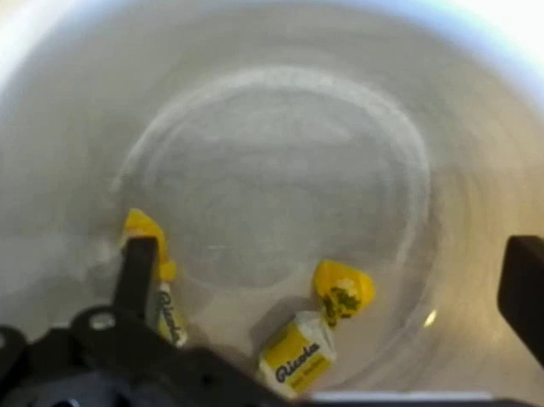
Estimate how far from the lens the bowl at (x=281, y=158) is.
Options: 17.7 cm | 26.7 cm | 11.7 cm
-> 17.7 cm
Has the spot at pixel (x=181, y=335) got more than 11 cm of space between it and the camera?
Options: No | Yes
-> Yes
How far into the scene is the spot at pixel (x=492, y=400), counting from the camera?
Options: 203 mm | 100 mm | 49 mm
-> 100 mm
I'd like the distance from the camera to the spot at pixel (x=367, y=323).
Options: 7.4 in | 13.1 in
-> 7.4 in
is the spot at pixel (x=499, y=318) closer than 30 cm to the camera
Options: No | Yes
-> Yes
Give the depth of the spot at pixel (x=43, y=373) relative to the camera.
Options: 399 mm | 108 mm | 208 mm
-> 108 mm
